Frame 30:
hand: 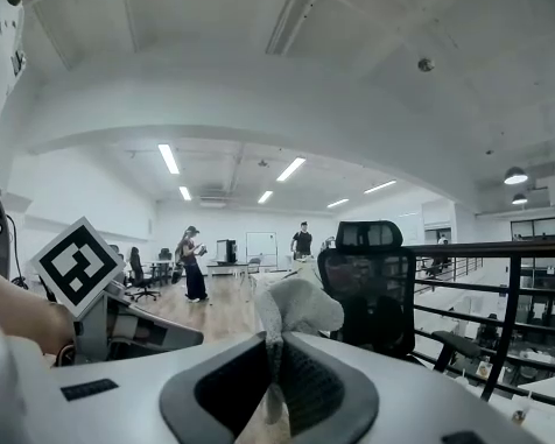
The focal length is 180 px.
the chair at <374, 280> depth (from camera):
0.77 m
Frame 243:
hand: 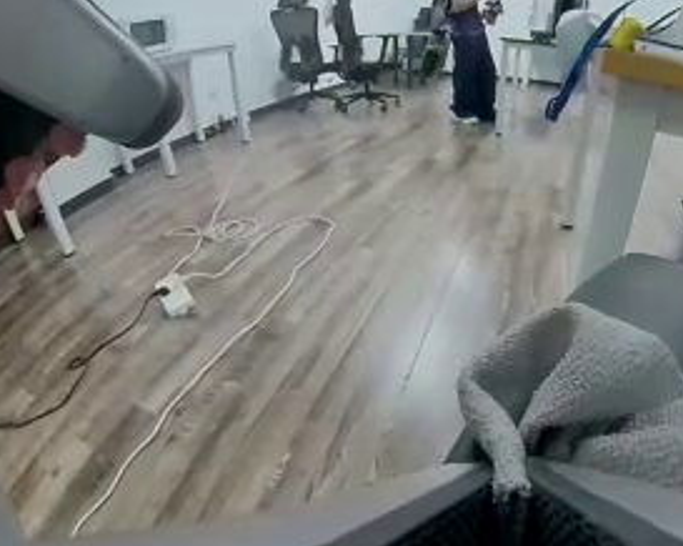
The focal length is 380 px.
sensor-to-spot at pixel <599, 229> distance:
0.36 m
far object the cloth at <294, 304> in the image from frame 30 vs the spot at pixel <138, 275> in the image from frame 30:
the spot at pixel <138, 275> in the image from frame 30
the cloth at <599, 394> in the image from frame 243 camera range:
0.09 m
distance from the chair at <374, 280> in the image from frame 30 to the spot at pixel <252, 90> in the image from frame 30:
1.95 m
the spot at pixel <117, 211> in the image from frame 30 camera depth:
3.21 m
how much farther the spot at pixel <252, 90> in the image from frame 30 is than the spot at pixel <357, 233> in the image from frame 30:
0.71 m
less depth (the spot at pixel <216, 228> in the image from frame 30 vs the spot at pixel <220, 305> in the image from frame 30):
the spot at pixel <220, 305> in the image from frame 30
